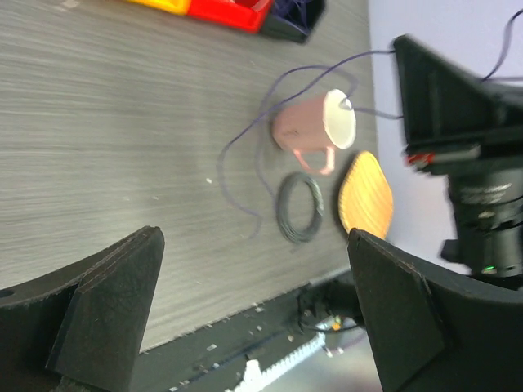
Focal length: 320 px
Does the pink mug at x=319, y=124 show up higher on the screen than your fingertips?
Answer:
Yes
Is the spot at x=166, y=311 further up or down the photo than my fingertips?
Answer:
Down
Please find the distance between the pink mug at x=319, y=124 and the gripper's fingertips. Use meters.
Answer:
Approximately 0.326m
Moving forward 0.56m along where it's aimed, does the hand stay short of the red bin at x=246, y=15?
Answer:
No
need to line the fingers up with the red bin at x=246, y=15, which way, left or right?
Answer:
Left
